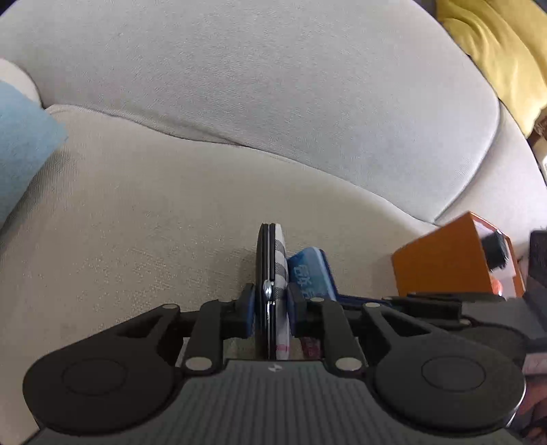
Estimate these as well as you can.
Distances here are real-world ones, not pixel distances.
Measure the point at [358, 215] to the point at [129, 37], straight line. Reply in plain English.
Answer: It's about 34.1 cm.
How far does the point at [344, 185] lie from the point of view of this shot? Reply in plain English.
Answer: The depth is 33.1 cm.
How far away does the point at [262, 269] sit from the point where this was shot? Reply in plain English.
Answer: I'd say 13.5 cm.
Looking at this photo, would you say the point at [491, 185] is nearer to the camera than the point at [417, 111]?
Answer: No
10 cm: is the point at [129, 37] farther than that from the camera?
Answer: Yes
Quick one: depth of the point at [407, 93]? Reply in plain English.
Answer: Close to 25.8 cm.
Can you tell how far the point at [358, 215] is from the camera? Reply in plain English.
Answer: Roughly 30.7 cm from the viewpoint.
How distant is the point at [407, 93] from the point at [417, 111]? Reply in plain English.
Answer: My estimate is 3.1 cm.
